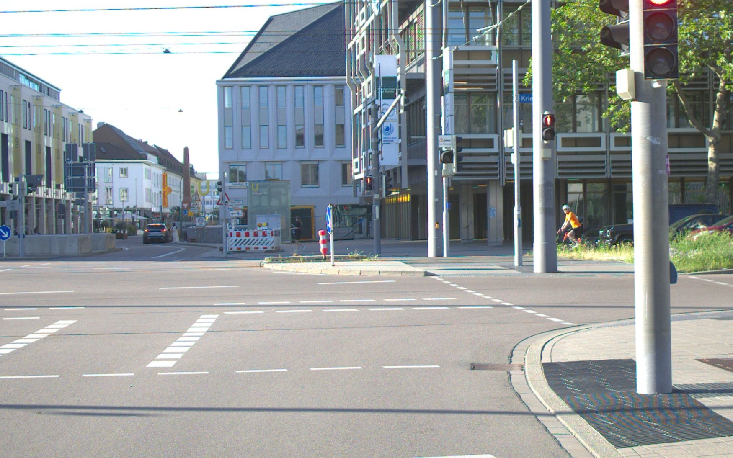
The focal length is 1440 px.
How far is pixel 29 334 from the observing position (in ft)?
57.5

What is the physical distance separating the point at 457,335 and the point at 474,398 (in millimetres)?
5619

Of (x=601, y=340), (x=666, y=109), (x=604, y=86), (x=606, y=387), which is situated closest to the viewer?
(x=606, y=387)

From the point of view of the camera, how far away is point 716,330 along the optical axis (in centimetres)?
1729

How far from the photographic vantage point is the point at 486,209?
245 feet

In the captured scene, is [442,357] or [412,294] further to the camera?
[412,294]

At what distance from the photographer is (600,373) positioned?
42.7 ft

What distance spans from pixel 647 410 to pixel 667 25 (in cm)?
4852

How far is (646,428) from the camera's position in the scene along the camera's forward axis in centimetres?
969

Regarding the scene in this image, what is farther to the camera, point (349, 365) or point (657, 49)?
point (657, 49)

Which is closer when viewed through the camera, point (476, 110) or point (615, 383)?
point (615, 383)

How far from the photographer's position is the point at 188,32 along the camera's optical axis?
112 ft

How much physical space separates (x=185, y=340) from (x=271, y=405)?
5507 mm

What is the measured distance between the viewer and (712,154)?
66.7m

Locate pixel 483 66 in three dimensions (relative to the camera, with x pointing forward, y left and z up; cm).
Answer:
(6625, -538, 746)

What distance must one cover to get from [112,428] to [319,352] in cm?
522

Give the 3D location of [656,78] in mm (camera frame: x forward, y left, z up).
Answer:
(67445, -13660, 7055)

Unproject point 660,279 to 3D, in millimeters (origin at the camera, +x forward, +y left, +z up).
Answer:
(27449, -5628, -951)

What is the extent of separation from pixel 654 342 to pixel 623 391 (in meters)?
4.14

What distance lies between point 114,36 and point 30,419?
2440cm

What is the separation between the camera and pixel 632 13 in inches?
2365

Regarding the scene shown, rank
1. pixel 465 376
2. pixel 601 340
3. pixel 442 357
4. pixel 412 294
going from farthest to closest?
1. pixel 412 294
2. pixel 601 340
3. pixel 442 357
4. pixel 465 376

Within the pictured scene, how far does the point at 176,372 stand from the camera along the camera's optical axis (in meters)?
13.3
